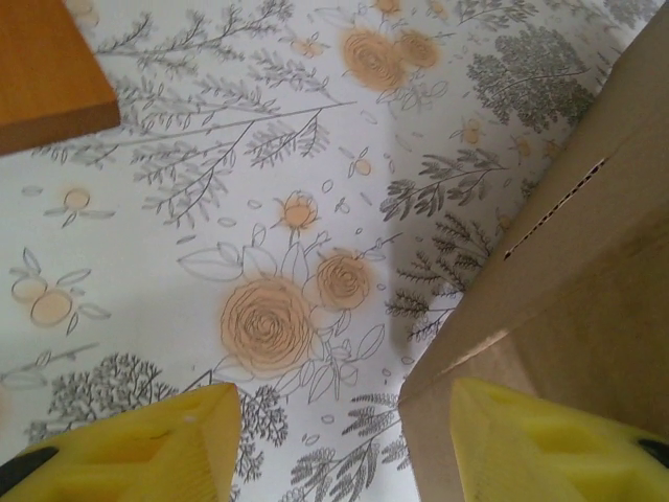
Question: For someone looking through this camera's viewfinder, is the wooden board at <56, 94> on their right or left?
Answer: left

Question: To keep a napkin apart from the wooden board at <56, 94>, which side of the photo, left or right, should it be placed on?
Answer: right

